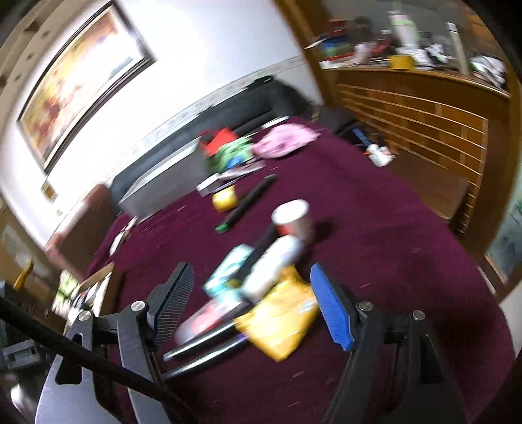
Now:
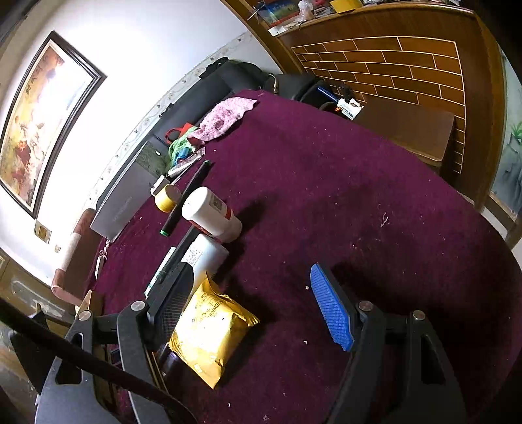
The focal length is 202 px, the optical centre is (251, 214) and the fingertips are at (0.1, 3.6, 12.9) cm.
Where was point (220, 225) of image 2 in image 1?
[306, 233]
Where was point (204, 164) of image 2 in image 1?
[269, 178]
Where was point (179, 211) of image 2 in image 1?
[241, 213]
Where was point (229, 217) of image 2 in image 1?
[312, 228]
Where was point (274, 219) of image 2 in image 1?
[340, 238]
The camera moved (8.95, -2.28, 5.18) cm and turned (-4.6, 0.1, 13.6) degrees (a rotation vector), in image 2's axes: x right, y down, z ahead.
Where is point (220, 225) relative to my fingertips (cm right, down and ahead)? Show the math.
Same point in image 1: (306, 233)
Lens distortion: small
With the camera's turn undone = (306, 233) rotated by (4.6, -0.1, -13.6) degrees = (307, 203)
Shift in x = 307 − 220 = 87 px
Pixels from centre = 307 − 251 = 56 px
Depth = (focal length × move right − pixels from centre × move ahead) / shift = (202 × 8.95 − 56 × 5.18) / 87 = (1807.9 − 290.08) / 87 = 1517.82 / 87 = 17.4 cm
Right of the camera = (x − centre x) × depth / focal length = (220 − 251) × 17.4 / 202 = -2.7 cm
Down from the camera = (y − centre y) × depth / focal length = (225 − 214) × 17.4 / 202 = 0.9 cm
Offset = (right, down, depth) − fingertips = (-2.7, 0.9, 17.4) − (0.1, 3.6, 12.9) = (-2.8, -2.7, 4.5) cm
If I closed now, would that point be between the fingertips? no
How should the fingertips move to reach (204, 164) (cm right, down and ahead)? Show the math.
Same point in image 1: (269, 178)
Lens distortion: small
With the camera's turn undone = (269, 178) rotated by (4.6, -0.1, -13.6) degrees = (258, 158)
Shift in x = 258 − 204 = 54 px
Pixels from centre = 258 − 251 = 7 px
Depth = (focal length × move right − pixels from centre × move ahead) / shift = (202 × 8.95 − 7 × 5.18) / 54 = (1807.9 − 36.26) / 54 = 1771.64 / 54 = 32.8 cm
Right of the camera ≈ -7.9 cm
Down from the camera ≈ -8.5 cm
Offset = (right, down, depth) − fingertips = (-7.9, -8.5, 32.8) − (0.1, 3.6, 12.9) = (-8.0, -12.1, 19.9) cm
If I closed now, would that point be between the fingertips? no
